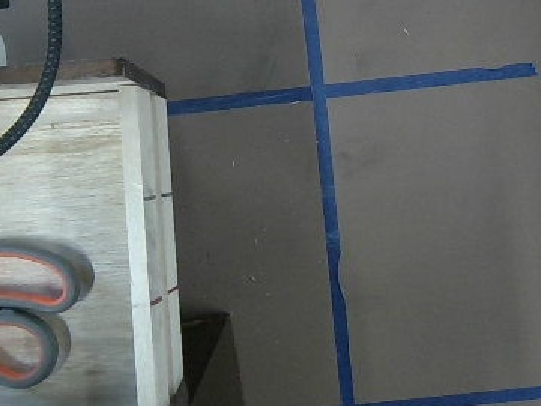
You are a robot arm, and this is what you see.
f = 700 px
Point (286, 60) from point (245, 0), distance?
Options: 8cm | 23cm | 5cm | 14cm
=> 5cm
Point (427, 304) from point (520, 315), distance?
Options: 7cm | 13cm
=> 7cm
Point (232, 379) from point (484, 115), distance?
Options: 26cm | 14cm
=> 26cm
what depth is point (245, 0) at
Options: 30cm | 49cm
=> 49cm
